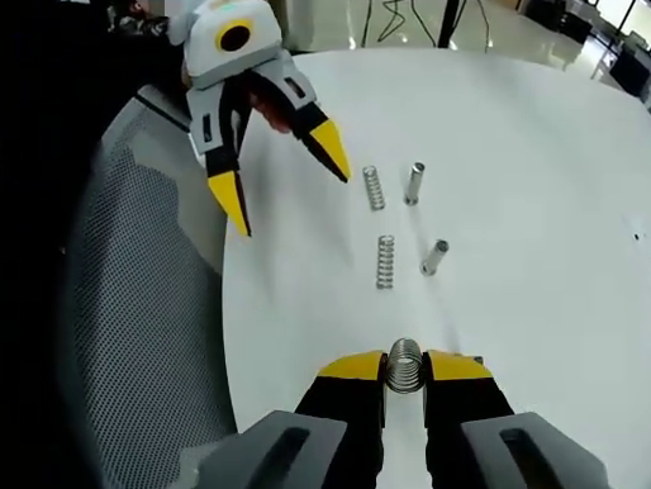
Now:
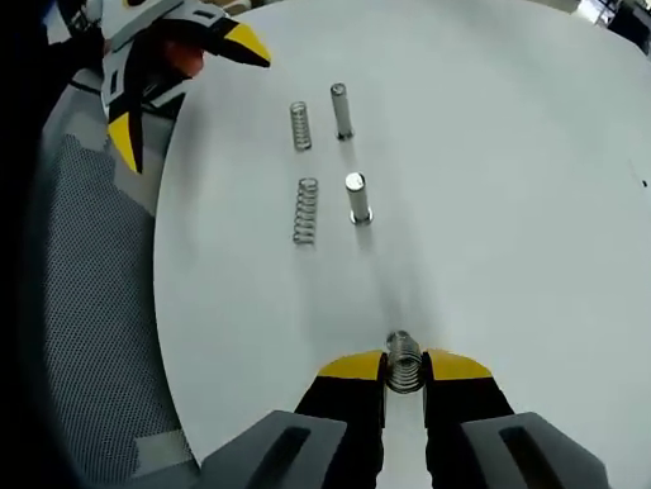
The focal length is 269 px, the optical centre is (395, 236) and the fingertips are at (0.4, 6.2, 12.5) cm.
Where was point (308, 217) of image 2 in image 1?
[388, 267]
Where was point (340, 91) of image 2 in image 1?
[418, 169]
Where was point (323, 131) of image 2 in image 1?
[391, 193]
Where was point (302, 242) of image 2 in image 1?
[383, 287]
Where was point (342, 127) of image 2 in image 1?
[410, 193]
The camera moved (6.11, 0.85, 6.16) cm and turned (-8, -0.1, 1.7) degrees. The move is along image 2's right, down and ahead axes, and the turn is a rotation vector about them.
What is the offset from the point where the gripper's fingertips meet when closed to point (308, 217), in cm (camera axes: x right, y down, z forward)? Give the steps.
In image 1: (388, 267)
Lens distortion: small
Without the rotation = (388, 267) rotated by (8, 0.1, -1.7) degrees = (389, 229)
Disparity in x = 389 − 308 = 81 px
Pixels from centre = 389 − 395 = -6 px
Depth = (focal length × move right − pixels from centre × move ahead) / disparity = (269 × 6.11 − (-6) × 6.16) / 81 = (1643.59 − (-36.96)) / 81 = 1680.55 / 81 = 20.7 cm
Right of the camera ≈ -7.0 cm
Down from the camera ≈ -1.5 cm
Offset = (right, down, depth) − fingertips = (-7.0, -1.5, 20.7) − (0.4, 6.2, 12.5) = (-7.4, -7.7, 8.2) cm
Would the fingertips close on that exact spot? no
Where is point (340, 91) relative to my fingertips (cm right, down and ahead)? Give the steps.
In image 1: (418, 169)
Lens distortion: too large to triangulate
Depth by eye ≈ 17.3 cm
Right of the camera ≈ -4.0 cm
Down from the camera ≈ -10.6 cm
Offset = (right, down, depth) − fingertips = (-4.0, -10.6, 17.3) − (0.4, 6.2, 12.5) = (-4.4, -16.8, 4.8) cm
Would the fingertips close on that exact spot? no
